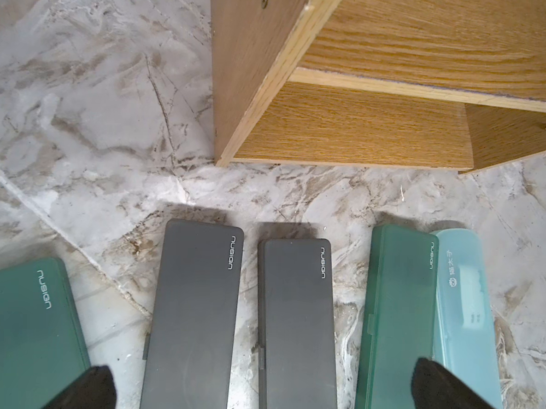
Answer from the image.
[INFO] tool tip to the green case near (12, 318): 21.8 cm.
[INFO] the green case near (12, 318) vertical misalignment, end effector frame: 7.8 cm down.
